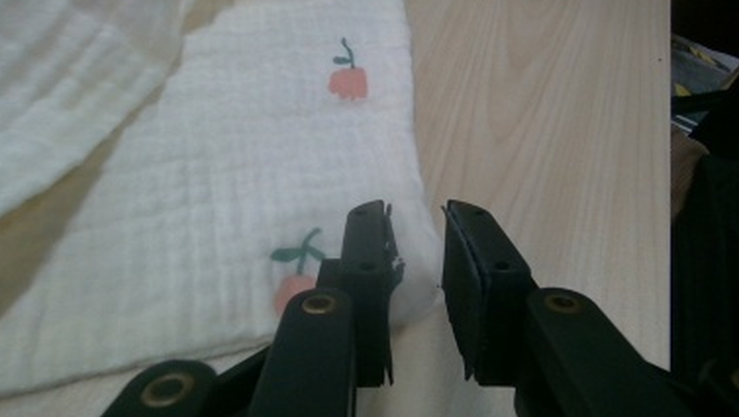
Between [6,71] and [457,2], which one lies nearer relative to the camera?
[6,71]

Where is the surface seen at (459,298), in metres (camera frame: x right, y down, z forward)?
(0.018, 0.018, 0.084)

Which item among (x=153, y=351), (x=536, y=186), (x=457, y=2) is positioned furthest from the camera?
(x=457, y=2)

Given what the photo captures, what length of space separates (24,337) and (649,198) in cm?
19.9

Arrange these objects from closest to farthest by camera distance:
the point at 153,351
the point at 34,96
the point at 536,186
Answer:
1. the point at 153,351
2. the point at 34,96
3. the point at 536,186

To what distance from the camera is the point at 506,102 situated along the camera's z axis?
16.7 cm

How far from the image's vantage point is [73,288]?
0.343ft

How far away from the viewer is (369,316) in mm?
73

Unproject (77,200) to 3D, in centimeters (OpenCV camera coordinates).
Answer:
(-7.8, -0.2, 11.4)

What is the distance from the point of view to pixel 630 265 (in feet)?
0.474

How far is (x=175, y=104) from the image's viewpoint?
5.29 inches

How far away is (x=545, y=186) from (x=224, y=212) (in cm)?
10.9

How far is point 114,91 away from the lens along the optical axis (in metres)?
0.132

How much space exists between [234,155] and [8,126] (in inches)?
2.40

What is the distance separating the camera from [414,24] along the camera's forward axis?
0.579 feet

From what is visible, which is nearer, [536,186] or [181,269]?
[181,269]

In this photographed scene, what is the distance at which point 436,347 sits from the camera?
0.118m

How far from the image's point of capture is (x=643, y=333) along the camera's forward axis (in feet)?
0.437

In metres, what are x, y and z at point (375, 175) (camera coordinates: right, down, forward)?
(0.002, -0.011, 0.139)

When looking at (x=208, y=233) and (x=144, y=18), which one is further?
(x=144, y=18)

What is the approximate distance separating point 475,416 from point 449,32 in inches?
5.76

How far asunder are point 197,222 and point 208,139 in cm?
2.8

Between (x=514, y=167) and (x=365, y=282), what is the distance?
0.329 ft
